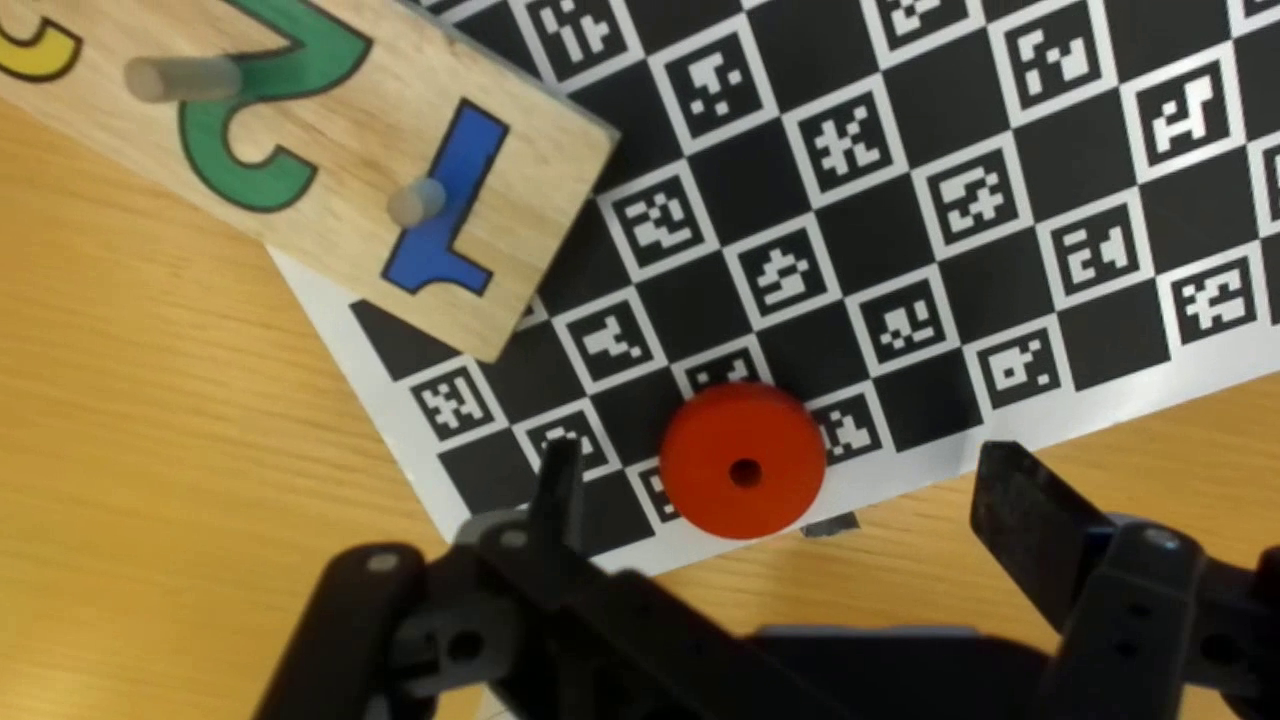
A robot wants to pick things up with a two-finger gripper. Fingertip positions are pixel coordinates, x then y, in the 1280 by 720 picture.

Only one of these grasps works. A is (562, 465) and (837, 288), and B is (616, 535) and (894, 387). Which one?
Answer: B

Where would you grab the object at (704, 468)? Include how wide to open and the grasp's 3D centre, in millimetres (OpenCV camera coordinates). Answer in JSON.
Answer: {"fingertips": [[616, 472], [872, 432]], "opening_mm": 59, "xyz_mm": [22, 20, 167]}

